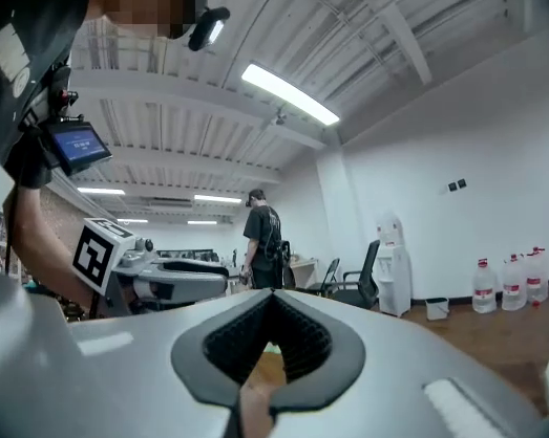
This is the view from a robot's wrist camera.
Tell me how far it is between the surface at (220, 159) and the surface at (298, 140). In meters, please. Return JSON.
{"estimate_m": 1.67}

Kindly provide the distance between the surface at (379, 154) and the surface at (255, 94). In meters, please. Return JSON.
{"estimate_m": 1.85}

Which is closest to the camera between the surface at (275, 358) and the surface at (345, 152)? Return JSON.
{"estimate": "surface at (275, 358)"}

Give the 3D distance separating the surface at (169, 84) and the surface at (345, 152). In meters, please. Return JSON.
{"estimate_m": 2.56}

